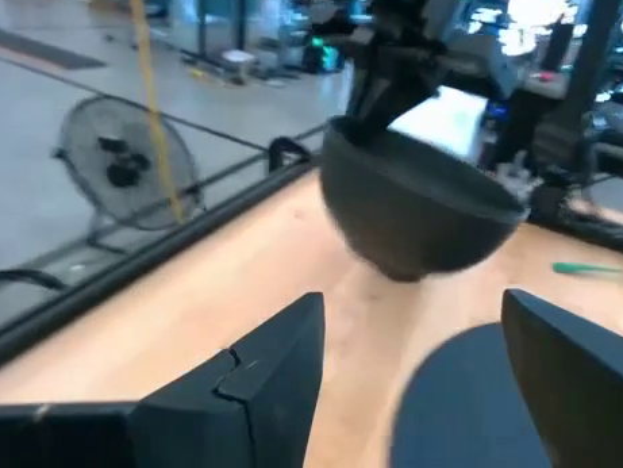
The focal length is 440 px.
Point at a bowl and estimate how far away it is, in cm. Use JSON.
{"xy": [425, 215], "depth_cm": 24.7}
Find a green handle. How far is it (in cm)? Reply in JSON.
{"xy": [562, 267], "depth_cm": 58.4}
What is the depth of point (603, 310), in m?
0.518
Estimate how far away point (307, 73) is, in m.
5.114
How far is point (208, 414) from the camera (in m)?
0.048
